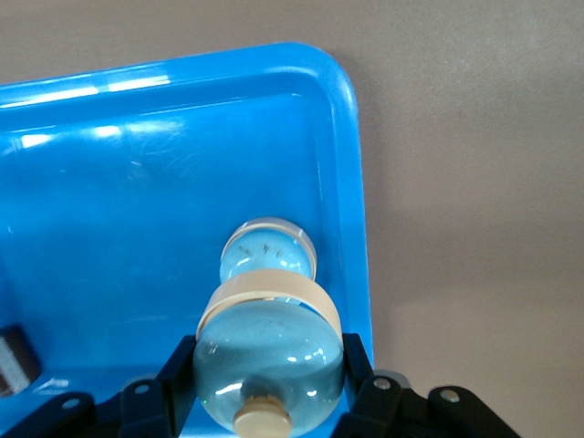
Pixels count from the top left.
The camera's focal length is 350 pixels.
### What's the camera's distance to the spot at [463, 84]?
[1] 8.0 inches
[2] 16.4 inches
1

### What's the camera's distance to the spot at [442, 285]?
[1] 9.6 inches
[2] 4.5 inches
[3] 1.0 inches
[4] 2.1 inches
1

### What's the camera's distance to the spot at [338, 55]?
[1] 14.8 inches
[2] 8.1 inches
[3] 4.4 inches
2

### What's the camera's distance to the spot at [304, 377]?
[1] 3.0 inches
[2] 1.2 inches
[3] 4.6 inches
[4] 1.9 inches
3

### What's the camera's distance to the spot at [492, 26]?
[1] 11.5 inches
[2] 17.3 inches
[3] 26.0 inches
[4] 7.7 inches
4

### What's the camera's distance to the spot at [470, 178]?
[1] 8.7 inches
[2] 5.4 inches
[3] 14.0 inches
1

